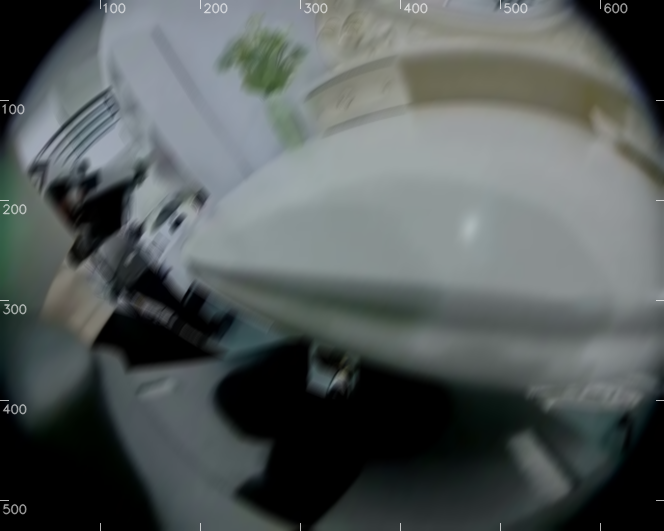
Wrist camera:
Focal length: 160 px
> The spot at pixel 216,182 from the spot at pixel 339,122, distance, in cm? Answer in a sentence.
The straight-line distance between the spot at pixel 216,182 and the spot at pixel 339,122 is 72.4 cm.
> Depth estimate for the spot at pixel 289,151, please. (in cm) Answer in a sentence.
The distance from the camera to the spot at pixel 289,151 is 29.0 cm.
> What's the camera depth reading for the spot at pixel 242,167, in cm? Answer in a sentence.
The spot at pixel 242,167 appears at a camera distance of 70.1 cm.
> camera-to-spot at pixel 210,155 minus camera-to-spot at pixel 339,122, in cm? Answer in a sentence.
The distance from the camera to the spot at pixel 210,155 exceeds that to the spot at pixel 339,122 by 32.9 cm.
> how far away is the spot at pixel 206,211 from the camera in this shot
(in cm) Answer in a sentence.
Along the camera's viewing axis, the spot at pixel 206,211 is 61.9 cm out.
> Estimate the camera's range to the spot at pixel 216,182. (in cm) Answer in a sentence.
From the look of it, the spot at pixel 216,182 is 61.8 cm from the camera.
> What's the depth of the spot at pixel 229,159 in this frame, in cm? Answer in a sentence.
Relative to the camera, the spot at pixel 229,159 sits at a depth of 63.7 cm.
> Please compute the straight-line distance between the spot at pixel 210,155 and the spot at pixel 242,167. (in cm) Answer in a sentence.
The spot at pixel 210,155 and the spot at pixel 242,167 are 18.2 cm apart.
